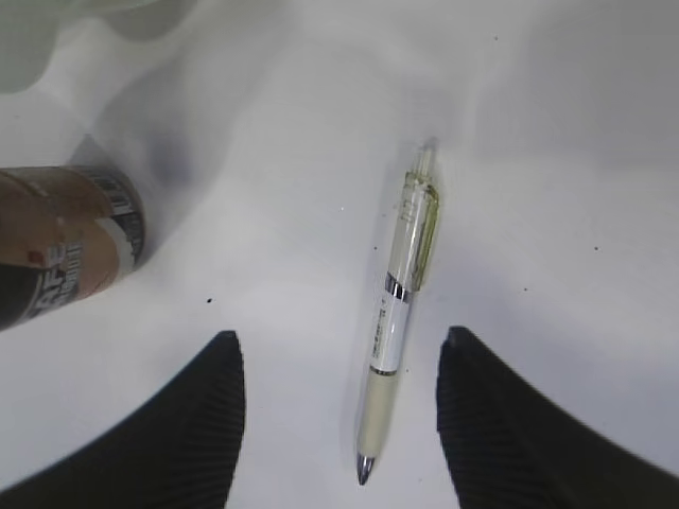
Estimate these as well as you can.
In this image, is the coffee bottle less than 8 centimeters from the tips of the fingers? Yes or no?
=> no
Measure the sideways offset of the pen from the jaws. Answer in cm. Tell me briefly.
=> Just about 2.9 centimeters right.
How far forward must the end effector still travel before its fingertips draw even with the pen (cm)? Tell me briefly.
=> 8.4 centimeters ahead.
